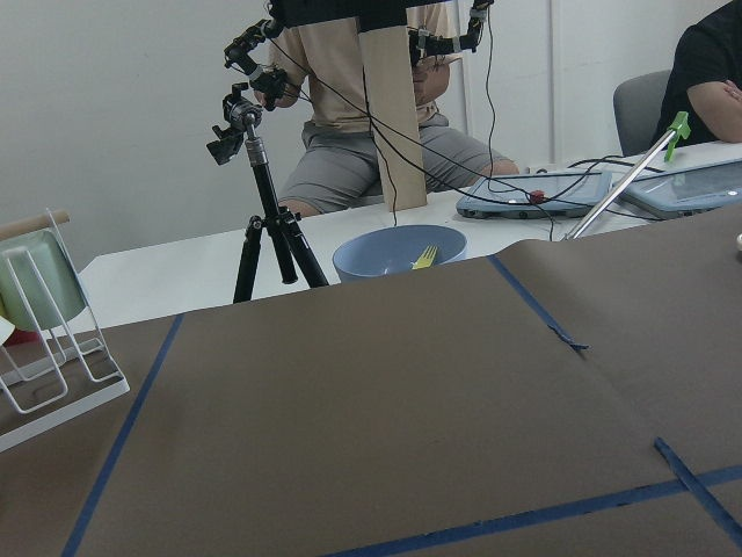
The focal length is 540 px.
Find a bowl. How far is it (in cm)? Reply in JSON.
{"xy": [383, 252], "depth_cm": 84.9}
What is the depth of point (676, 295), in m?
0.53
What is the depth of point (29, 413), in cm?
51.3
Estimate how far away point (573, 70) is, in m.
2.48
